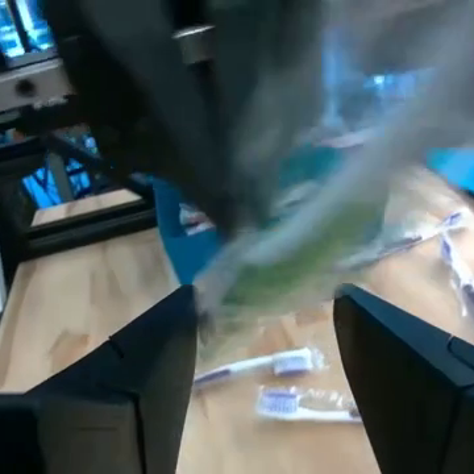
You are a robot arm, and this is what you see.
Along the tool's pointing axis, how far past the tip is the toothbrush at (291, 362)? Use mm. Moving straight along its axis, the tool tip reaches the level of the toothbrush at (291, 362) after 186 mm.
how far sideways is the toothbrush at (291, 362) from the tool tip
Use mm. With respect to the gripper tips, the lateral displacement of the toothbrush at (291, 362) is 34 mm right.
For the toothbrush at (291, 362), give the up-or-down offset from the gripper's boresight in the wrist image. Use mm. To bring the jaws onto the toothbrush at (291, 362) vertically in the wrist view, the gripper should travel 159 mm down.
